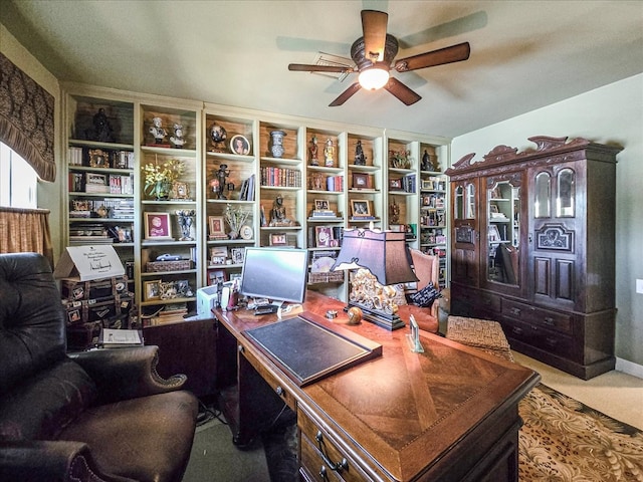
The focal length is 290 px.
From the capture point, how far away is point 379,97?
2869 millimetres

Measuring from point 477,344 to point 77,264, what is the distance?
9.83ft

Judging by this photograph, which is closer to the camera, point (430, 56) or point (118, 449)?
point (118, 449)

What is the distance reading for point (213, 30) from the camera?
187cm

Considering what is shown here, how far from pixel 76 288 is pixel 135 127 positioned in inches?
62.7

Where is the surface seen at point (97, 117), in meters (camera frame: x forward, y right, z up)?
(2.76, -2.13, 1.17)

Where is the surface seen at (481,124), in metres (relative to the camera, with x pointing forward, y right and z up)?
(3.68, 2.04, 1.49)

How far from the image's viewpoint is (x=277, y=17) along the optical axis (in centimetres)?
176

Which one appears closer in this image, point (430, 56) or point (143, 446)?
point (143, 446)

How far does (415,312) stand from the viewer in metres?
2.41

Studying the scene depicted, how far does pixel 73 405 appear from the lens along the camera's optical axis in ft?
4.04

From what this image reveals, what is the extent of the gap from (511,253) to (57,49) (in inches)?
169

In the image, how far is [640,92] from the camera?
2.48 m

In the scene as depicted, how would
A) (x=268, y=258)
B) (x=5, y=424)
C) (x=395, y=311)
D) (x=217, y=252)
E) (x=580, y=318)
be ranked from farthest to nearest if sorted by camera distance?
(x=217, y=252), (x=580, y=318), (x=268, y=258), (x=395, y=311), (x=5, y=424)

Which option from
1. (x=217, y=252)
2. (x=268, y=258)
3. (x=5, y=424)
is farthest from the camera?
(x=217, y=252)

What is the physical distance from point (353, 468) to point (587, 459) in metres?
1.81

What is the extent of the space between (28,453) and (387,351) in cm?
118

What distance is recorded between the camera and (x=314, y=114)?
3.37 m

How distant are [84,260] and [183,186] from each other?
1.23 metres

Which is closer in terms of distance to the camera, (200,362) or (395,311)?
(395,311)

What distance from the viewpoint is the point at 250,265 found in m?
1.98

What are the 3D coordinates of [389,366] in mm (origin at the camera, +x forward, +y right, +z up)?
(1125, 264, -487)

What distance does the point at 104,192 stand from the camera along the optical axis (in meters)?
2.76
